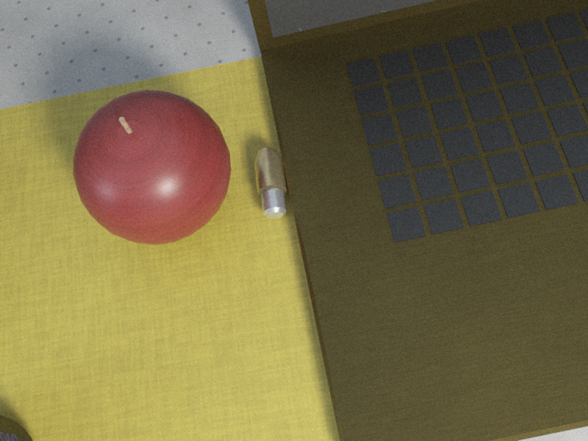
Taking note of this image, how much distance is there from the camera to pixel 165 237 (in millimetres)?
315

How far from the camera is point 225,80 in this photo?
0.390 metres

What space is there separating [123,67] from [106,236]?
0.113m

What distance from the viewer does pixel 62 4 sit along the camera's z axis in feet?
1.408

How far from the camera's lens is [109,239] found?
35.7 centimetres

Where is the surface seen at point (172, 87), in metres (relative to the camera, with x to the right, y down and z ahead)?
(-0.073, -0.080, 0.392)

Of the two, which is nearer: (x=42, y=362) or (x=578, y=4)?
(x=42, y=362)

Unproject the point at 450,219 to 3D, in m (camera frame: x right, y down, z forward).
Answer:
(0.078, -0.001, 0.325)

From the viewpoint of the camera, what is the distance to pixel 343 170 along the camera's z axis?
343 millimetres

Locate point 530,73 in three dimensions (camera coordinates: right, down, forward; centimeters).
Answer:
(12.8, -7.9, 35.4)

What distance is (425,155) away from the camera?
34.0 cm

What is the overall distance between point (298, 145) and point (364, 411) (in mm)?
142

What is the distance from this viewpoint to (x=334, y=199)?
337mm

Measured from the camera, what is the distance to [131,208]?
11.70 inches

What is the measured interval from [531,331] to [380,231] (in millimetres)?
85

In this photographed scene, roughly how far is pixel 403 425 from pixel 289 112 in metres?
0.174

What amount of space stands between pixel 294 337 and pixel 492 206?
118 mm

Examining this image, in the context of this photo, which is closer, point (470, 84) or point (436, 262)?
point (436, 262)

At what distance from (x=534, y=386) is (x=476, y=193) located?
3.81 inches

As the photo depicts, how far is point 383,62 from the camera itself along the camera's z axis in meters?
0.366

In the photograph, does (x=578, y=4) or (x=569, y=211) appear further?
(x=578, y=4)
